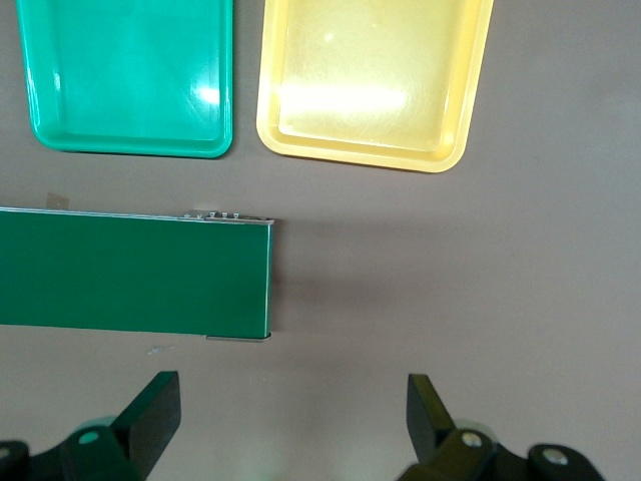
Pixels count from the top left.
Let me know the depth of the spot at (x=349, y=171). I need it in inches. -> 20.6
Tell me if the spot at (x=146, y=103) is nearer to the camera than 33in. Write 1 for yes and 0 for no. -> 1
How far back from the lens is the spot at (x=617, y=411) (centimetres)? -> 61.2
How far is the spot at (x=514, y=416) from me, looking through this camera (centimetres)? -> 61.4
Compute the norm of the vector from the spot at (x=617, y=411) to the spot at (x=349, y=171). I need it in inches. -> 22.6
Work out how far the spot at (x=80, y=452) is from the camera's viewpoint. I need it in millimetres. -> 99
